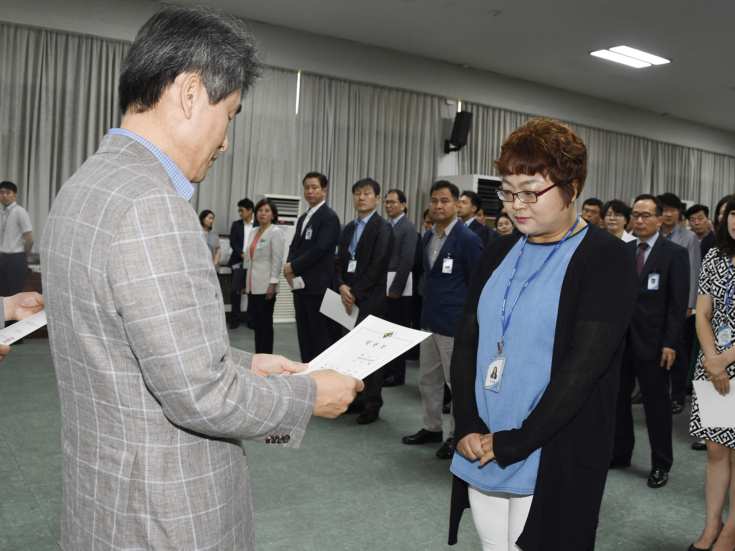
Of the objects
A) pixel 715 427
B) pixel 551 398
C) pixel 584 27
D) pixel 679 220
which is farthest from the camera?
pixel 584 27

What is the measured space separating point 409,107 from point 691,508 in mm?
7821

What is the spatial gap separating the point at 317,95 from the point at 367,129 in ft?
3.14

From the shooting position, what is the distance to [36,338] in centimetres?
679

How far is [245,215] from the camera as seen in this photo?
7.80 m

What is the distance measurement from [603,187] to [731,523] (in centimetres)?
1052

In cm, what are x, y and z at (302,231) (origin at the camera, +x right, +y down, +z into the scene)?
(-54, -36, 497)

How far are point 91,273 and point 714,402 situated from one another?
2.45m

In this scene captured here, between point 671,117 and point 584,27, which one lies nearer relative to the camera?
point 584,27

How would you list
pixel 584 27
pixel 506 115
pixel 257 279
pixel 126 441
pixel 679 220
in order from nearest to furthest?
1. pixel 126 441
2. pixel 257 279
3. pixel 679 220
4. pixel 584 27
5. pixel 506 115

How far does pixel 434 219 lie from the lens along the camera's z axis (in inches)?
151

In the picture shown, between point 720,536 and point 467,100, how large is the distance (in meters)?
8.72

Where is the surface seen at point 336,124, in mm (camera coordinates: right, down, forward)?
(-482, -2321, 9174)

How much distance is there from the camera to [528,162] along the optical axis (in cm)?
154

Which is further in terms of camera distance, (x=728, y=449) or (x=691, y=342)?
(x=691, y=342)

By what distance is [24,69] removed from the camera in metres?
7.12

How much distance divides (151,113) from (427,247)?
122 inches

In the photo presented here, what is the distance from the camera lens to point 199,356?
83 cm

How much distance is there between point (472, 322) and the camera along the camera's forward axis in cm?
170

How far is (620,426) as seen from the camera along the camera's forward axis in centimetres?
348

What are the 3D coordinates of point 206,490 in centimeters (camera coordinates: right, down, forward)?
(-26, 34, 96)

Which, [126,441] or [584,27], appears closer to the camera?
[126,441]

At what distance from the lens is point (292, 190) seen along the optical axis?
8926mm
